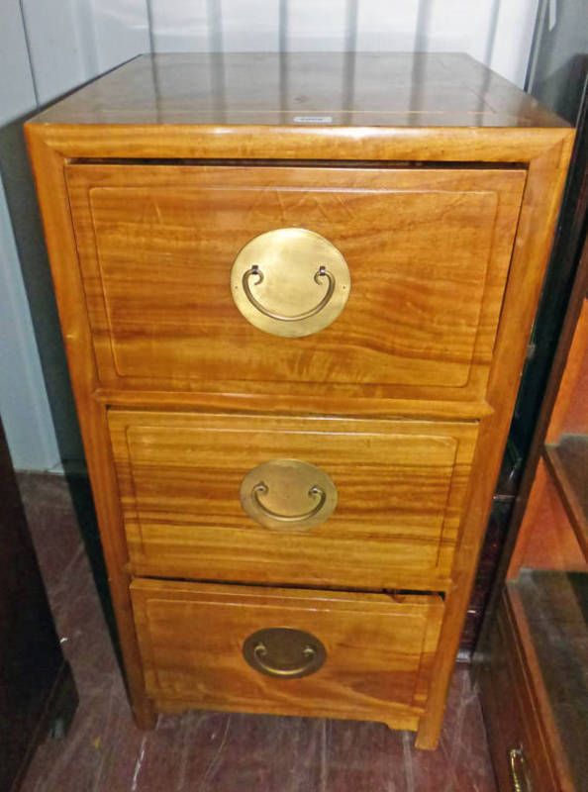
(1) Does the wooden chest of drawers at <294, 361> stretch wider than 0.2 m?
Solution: Yes
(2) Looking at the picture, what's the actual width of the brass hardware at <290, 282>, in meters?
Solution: 0.114 m
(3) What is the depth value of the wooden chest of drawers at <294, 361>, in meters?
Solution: 1.047 m
